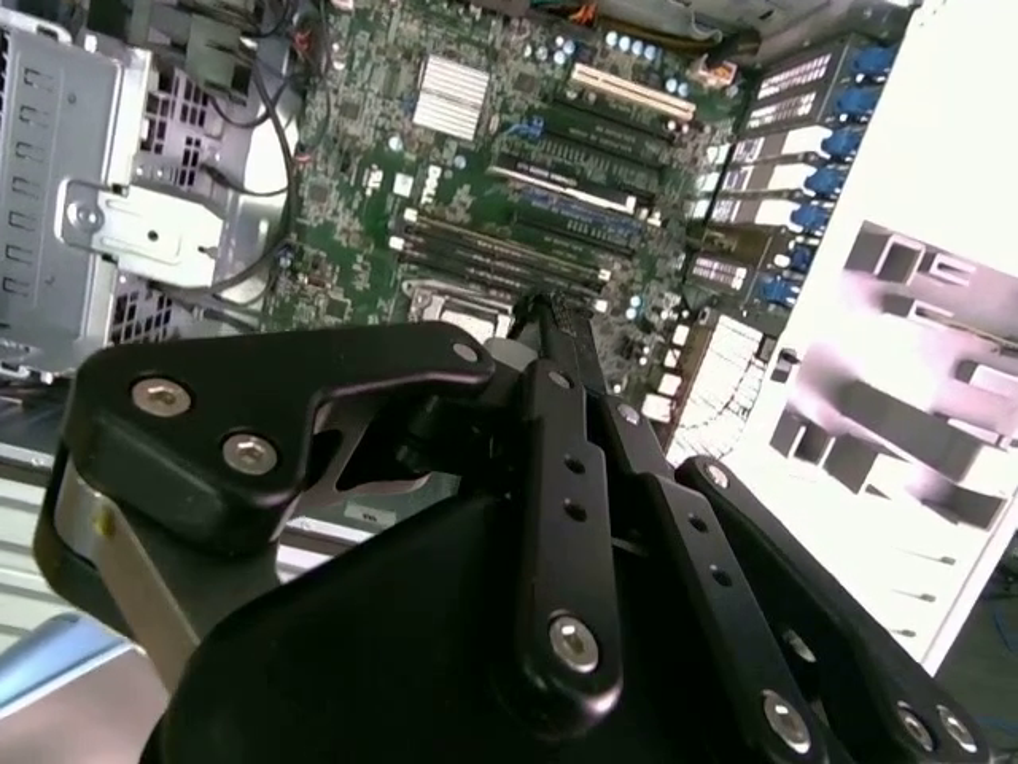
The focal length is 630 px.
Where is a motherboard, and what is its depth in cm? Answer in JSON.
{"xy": [503, 158], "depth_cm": 43.1}
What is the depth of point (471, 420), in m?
0.112
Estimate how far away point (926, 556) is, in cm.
56.5
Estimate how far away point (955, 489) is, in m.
0.540
